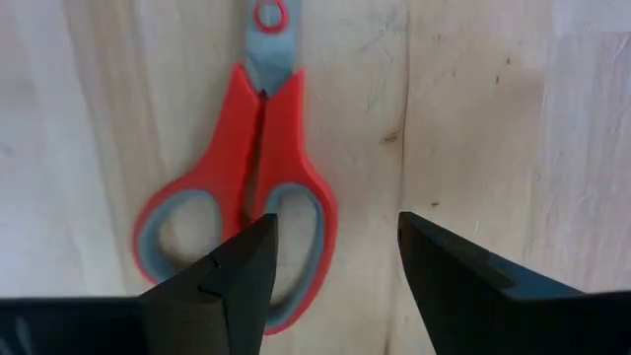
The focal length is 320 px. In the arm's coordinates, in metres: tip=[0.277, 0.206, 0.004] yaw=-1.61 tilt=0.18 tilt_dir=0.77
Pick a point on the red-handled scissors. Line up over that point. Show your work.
Red-handled scissors: at (263, 97)
Spot straight below the gripper: (346, 217)
Error right in the picture ≈ -0.029 m
Error up in the picture ≈ 0.044 m
Picture right, in the arm's axes = (cos(yaw), sin(yaw)) = (cos(-1.61), sin(-1.61)) = (-0.039, -0.999)
Picture up, in the arm's axes = (-sin(yaw), cos(yaw)) = (0.999, -0.039)
Move = error right × picture right + error up × picture up = -0.029 × (-0.039, -0.999) + 0.044 × (0.999, -0.039) = (0.045, 0.027) m
Target = tip + move = (0.277, 0.206) + (0.045, 0.027) = (0.322, 0.233) m
Distance to move = √(0.045² + 0.027²) = 0.052 m
Lined up before the move (within 0.02 m)? 0.052 ≥ 0.02, so no
